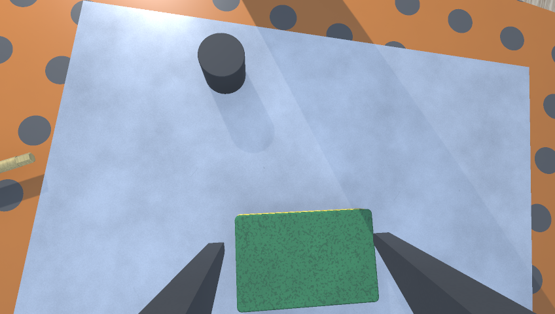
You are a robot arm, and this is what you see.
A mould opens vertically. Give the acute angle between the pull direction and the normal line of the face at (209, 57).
0°
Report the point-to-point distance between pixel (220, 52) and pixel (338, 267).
19.7 cm
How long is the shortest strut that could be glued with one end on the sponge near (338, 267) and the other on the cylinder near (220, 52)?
11.0 cm
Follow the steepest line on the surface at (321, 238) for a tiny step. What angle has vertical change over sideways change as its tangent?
0°
